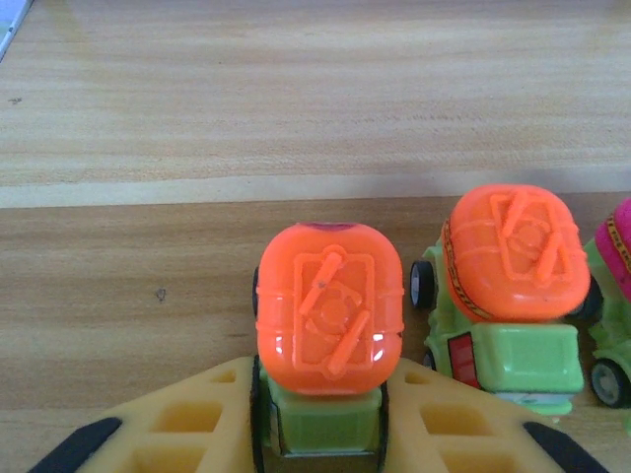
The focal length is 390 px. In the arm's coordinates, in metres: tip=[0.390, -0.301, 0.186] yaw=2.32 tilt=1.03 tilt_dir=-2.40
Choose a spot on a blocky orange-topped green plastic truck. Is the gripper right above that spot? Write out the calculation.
Blocky orange-topped green plastic truck: at (330, 310)
Spot straight below the gripper: (319, 357)
Error right in the image ≈ 0.001 m
Error up in the image ≈ -0.001 m
Image right, in the arm's axes = (cos(yaw), sin(yaw)) = (cos(2.32), sin(2.32)) = (-0.681, 0.732)
Image up, in the arm's axes = (-sin(yaw), cos(yaw)) = (-0.732, -0.681)
Move = error right × image right + error up × image up = 0.001 × (-0.681, 0.732) + (-0.001) × (-0.732, -0.681) = (0.000, 0.001) m
Target = tip + move = (0.390, -0.301) + (0.000, 0.001) = (0.390, -0.300) m
Distance to move = √(0.000² + 0.001²) = 0.001 m
Lined up (within 0.02 m)? 0.001 < 0.02, so yes
